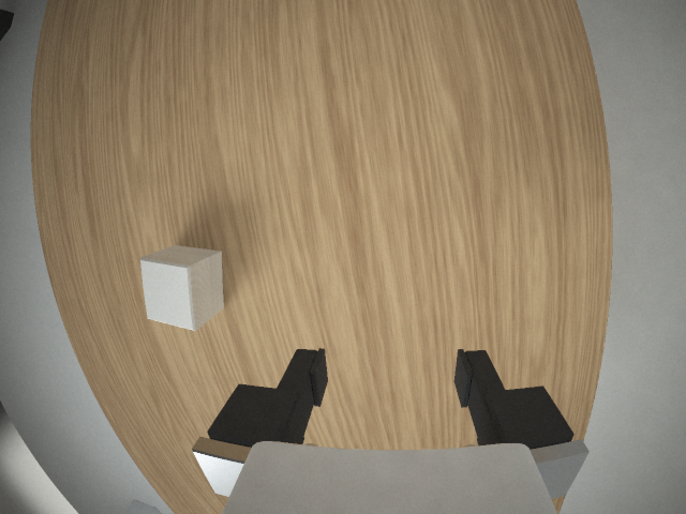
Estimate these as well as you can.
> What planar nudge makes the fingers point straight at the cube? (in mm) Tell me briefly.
I'd say 118 mm to the left and 18 mm up.
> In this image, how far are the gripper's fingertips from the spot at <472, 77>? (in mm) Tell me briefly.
Around 163 mm to the spot at <472, 77>.
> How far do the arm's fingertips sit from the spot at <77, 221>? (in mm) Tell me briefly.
294 mm from the fingertips.
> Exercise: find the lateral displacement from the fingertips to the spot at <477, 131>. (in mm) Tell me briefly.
Looks like 50 mm to the right.
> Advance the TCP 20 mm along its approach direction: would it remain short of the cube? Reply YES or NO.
YES
